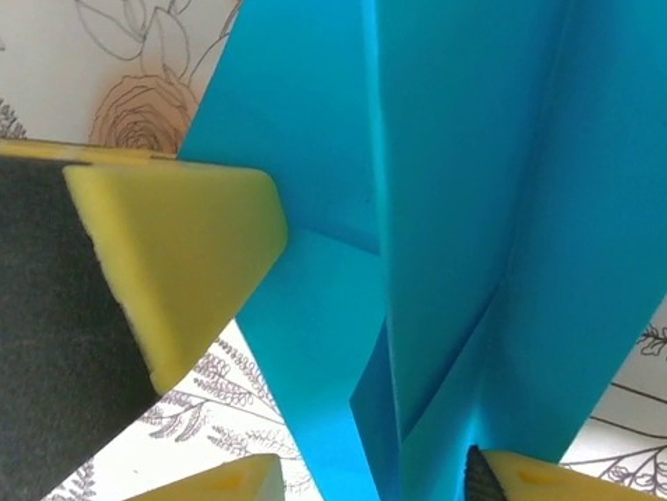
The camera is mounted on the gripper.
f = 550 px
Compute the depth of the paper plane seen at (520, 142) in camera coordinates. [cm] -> 8.8 cm
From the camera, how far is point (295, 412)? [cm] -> 11.2 cm
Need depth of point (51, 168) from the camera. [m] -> 0.071 m
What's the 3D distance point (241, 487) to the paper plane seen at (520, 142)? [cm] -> 6.8 cm
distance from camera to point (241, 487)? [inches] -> 3.0 in
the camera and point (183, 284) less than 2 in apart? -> no
